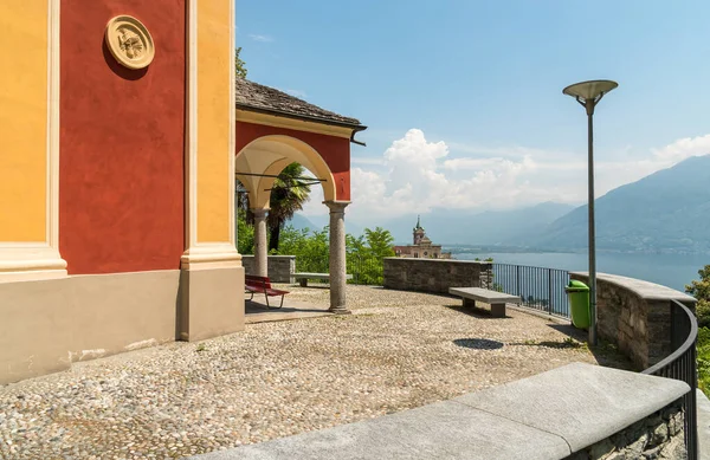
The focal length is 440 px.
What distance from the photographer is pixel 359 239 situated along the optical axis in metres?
26.2

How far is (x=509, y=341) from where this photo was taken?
739cm

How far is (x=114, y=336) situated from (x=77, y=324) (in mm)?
516

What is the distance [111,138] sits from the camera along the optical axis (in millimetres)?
6203

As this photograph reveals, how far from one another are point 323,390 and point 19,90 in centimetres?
496

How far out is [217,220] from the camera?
24.3 ft

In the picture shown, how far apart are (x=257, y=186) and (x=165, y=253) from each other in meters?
7.08

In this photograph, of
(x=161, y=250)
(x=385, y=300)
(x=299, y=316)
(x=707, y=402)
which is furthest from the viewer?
(x=385, y=300)

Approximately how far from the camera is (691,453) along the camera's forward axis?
2750 millimetres

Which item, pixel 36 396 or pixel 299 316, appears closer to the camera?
pixel 36 396

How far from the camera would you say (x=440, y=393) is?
4746 mm

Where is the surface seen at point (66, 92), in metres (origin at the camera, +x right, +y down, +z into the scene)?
(-3.73, -1.78, 5.75)

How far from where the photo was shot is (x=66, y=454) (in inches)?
127

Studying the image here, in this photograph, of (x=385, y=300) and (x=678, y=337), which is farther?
(x=385, y=300)

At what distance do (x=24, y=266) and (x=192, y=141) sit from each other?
9.68 ft

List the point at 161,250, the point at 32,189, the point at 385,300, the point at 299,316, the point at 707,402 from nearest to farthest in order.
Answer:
the point at 707,402
the point at 32,189
the point at 161,250
the point at 299,316
the point at 385,300

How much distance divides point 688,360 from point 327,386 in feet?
10.9

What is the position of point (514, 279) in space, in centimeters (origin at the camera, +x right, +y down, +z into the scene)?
(453, 142, 1264)

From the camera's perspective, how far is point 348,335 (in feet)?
25.1

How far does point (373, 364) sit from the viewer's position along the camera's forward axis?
229 inches

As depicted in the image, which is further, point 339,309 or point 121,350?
point 339,309

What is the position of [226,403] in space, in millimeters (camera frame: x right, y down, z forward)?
(-1245, 1687, 4305)

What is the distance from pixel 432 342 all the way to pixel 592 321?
262 centimetres
